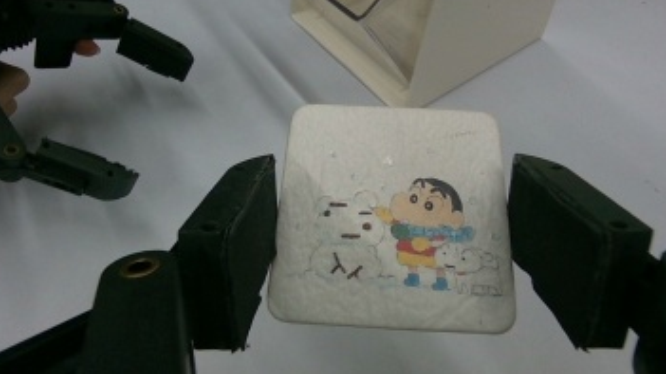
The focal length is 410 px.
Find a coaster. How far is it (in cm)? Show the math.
Position in the image: (393, 261)
Edge pixels: (279, 212), (505, 223)
Span in the image = √((505 − 279)² + (223 − 212)²) = 226 px
Real span ≈ 5.0 cm
Distance from the camera = focal length × real span / span in the image = 410 × 5.0 / 226 = 9.1 cm
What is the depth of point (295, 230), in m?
0.09
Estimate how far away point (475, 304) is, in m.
0.08
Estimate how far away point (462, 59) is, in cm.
24.2
